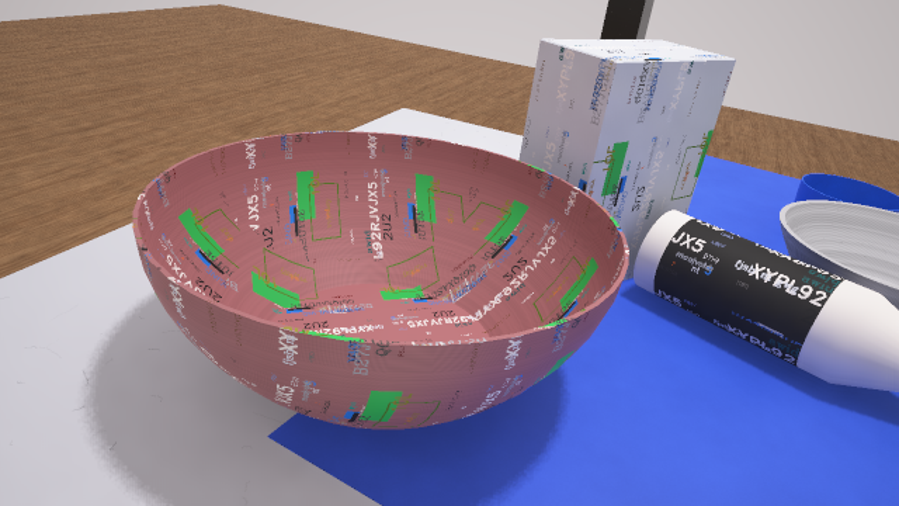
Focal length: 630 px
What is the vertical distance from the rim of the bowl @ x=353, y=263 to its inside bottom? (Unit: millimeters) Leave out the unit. 80
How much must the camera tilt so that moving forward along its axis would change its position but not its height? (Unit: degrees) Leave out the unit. 27
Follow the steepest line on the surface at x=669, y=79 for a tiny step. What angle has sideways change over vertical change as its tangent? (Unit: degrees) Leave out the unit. 0
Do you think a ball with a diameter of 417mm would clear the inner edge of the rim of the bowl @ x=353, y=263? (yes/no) No
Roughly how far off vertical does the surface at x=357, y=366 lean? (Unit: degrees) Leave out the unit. 8
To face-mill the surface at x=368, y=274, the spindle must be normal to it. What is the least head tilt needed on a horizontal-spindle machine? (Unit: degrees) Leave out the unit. 47
